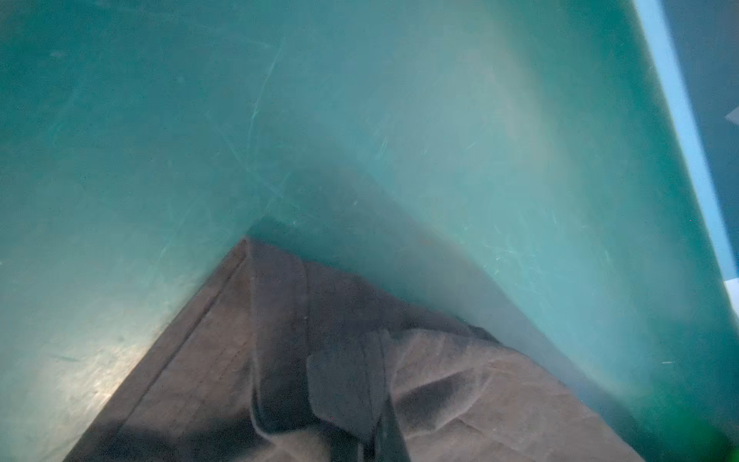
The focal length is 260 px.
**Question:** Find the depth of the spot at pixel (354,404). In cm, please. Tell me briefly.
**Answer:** From where the picture was taken, the spot at pixel (354,404) is about 8.2 cm away.

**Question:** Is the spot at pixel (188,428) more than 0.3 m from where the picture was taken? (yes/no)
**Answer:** No

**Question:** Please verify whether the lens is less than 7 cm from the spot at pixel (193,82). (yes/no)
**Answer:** No

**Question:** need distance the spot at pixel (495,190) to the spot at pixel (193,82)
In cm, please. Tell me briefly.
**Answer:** The spot at pixel (495,190) and the spot at pixel (193,82) are 18.1 cm apart.

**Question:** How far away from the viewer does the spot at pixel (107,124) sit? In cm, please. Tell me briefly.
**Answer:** The camera sees the spot at pixel (107,124) at a depth of 10.4 cm.

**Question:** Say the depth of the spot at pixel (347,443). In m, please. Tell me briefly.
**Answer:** The spot at pixel (347,443) lies at roughly 0.066 m from the camera.

